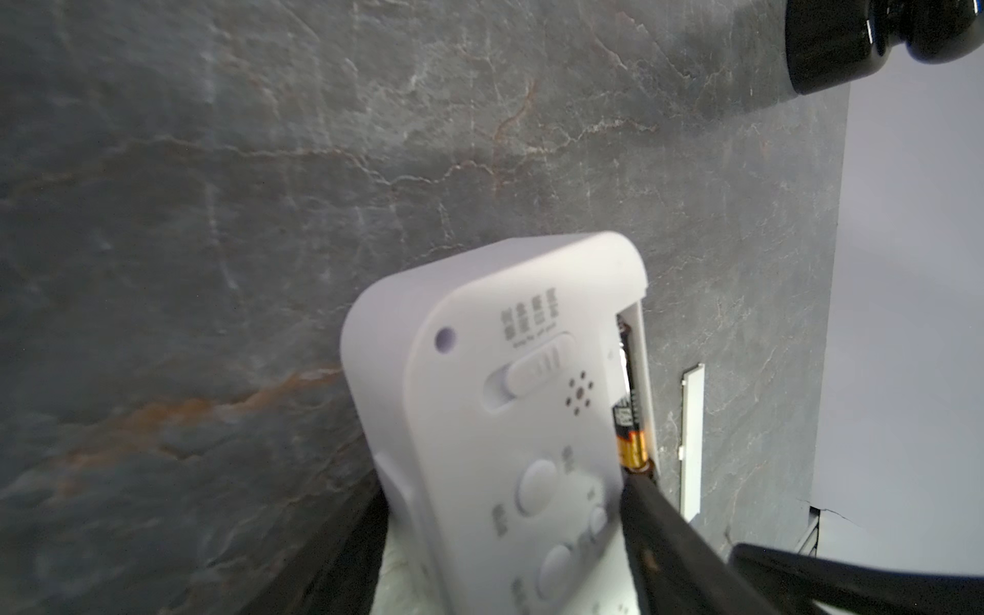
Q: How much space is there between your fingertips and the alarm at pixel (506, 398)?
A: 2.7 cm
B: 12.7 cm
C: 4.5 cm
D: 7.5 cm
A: C
